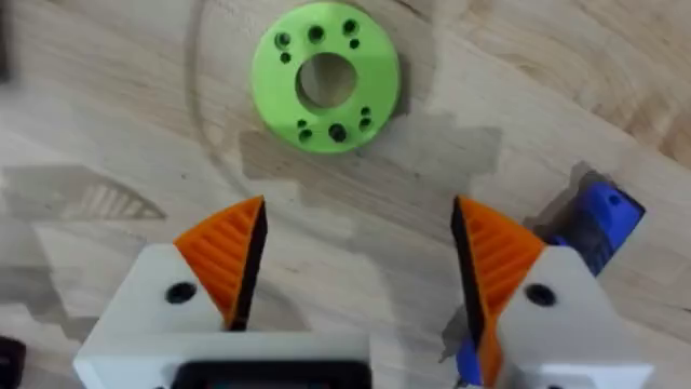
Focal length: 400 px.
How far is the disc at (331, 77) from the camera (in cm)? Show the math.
True size ≈ 8.6 cm
Opposite edges: (252, 77), (398, 77)
Apparent size = 398 - 252 = 146 px
Distance = focal length × true size / apparent size = 400 × 8.6 / 146 = 23.6 cm
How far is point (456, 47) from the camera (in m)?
0.25
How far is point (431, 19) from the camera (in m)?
0.24
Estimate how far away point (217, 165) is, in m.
0.27
